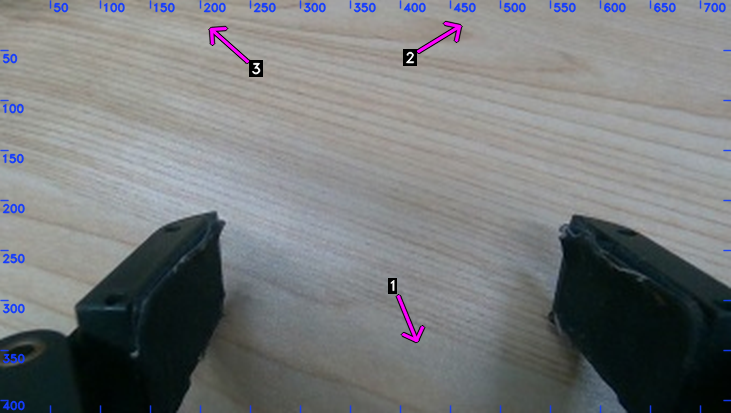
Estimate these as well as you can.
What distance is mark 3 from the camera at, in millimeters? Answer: 147 mm
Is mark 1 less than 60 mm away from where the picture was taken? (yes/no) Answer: no
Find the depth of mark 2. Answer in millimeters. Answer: 151 mm
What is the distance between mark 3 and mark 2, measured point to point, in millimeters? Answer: 78 mm
